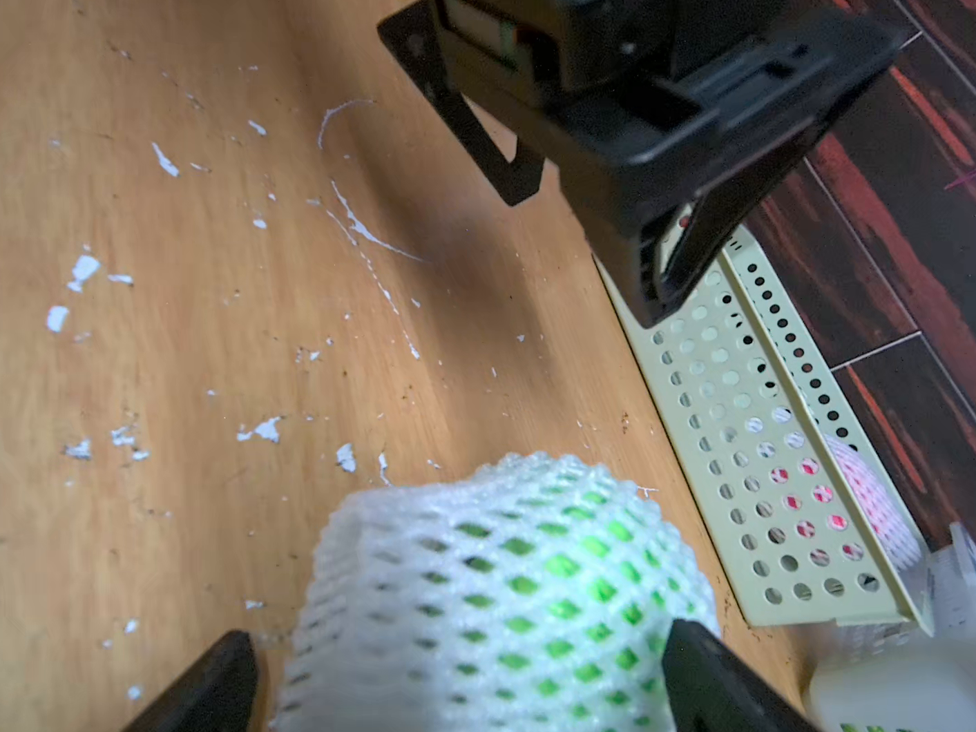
<question>Is the white basket seen at (949, 710) on the left or right of the gripper as seen in the photo? Use a full sentence.</question>
<answer>To line up with the white basket seen at (949, 710), the gripper must shift right.</answer>
<question>Tell me whether the jaws would still fall short of the white basket seen at (949, 710) once pushed 10 cm along their axis. True or false?</question>
<answer>false</answer>
